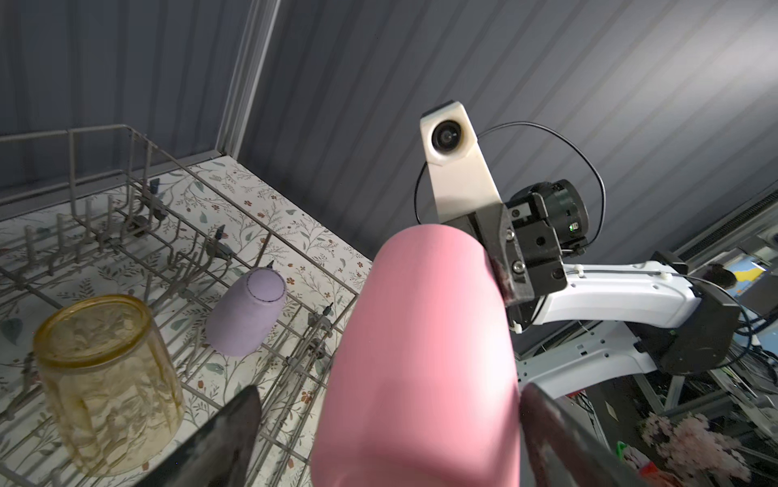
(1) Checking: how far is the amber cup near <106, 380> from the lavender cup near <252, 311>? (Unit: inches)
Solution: 5.3 in
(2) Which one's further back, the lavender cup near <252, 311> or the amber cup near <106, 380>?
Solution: The lavender cup
